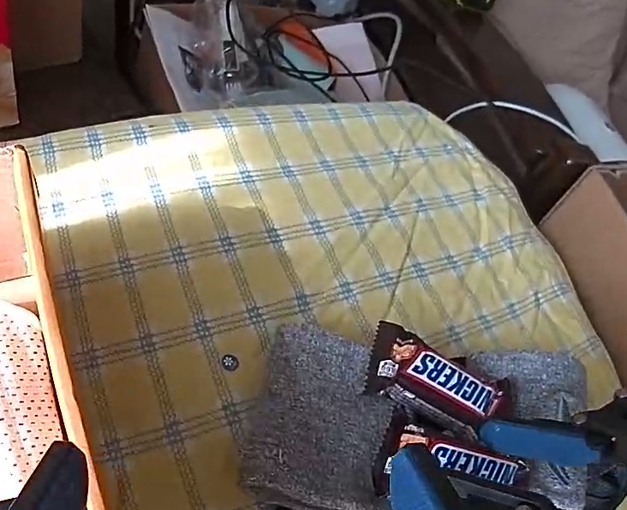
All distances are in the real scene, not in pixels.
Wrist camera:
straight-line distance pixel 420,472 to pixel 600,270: 35 centimetres.
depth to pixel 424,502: 9 centimetres.
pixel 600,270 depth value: 38 centimetres.
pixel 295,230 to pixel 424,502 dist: 24 centimetres.
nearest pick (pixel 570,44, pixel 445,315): Pixel 445,315.
